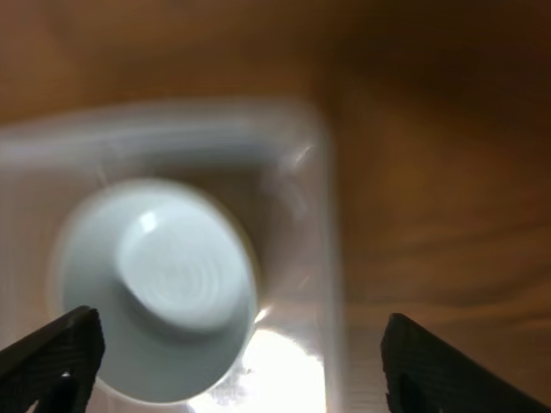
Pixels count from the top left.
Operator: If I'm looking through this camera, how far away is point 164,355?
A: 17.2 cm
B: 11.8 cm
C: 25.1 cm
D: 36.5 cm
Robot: C
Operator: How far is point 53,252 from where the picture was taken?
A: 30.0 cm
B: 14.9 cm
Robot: A
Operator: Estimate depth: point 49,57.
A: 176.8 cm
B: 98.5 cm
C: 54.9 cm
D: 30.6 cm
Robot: D
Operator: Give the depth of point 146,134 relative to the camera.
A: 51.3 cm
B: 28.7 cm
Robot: B
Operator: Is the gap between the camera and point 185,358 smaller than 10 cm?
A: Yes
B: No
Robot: B
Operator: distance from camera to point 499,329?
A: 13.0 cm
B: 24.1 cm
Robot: B
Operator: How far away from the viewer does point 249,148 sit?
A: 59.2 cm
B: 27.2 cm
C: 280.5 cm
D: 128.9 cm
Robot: B
